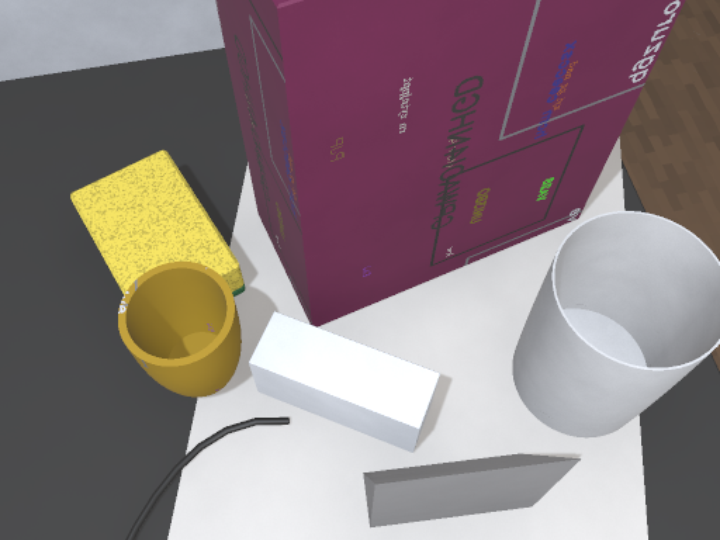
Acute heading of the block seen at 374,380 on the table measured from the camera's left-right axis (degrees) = 22
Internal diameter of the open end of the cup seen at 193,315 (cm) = 4.7
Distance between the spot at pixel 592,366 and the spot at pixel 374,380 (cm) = 10.4
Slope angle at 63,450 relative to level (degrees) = 0
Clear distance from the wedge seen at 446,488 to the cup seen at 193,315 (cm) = 8.5
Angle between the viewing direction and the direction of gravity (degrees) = 28
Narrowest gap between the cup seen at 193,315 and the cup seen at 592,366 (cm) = 14.2
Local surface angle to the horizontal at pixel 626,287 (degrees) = 89
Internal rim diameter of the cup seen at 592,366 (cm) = 7.5
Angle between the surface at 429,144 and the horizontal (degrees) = 90
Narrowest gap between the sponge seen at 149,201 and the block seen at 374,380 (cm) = 4.0
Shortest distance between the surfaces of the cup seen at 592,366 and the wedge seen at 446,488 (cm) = 2.1
